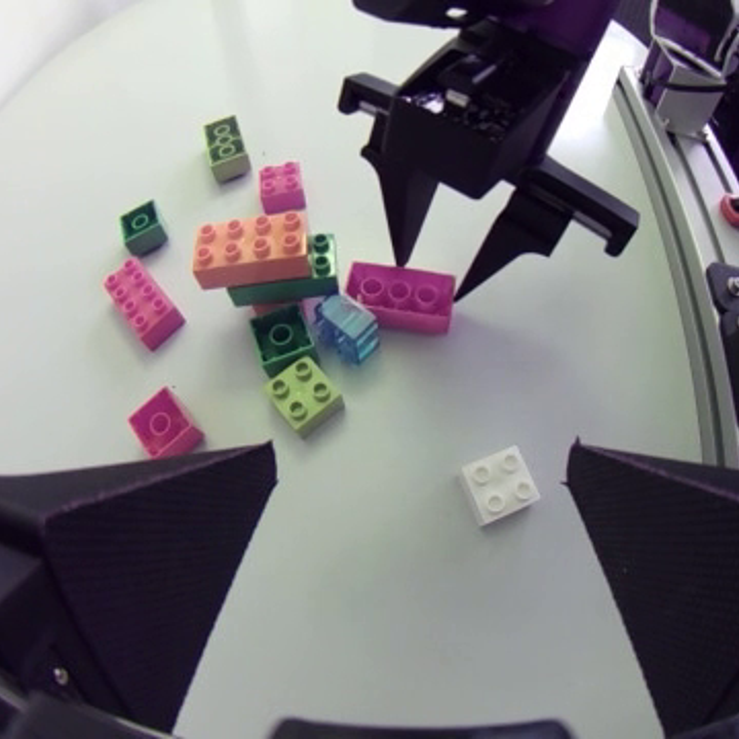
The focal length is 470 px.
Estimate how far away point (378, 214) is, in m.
0.33
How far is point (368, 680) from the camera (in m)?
0.19
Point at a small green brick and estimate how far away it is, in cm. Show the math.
Position in the image: (304, 397)
Opposite edges: (286, 370), (324, 422)
Apparent size = √((324 − 286)² + (422 − 370)²) = 64 px
Physical size ≈ 3.4 cm
Distance = focal length × physical size / apparent size = 470 × 3.4 / 64 = 25.0 cm
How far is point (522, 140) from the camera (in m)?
0.16
